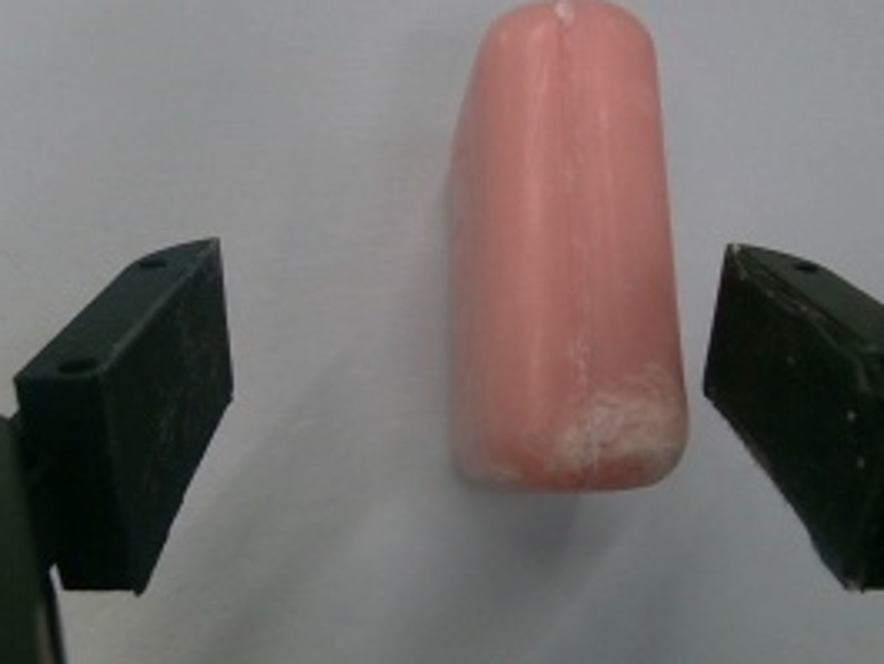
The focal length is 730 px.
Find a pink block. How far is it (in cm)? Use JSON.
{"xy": [568, 368], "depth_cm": 10.0}
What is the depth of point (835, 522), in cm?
7.9
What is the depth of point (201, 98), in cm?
16.6
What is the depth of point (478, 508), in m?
0.146
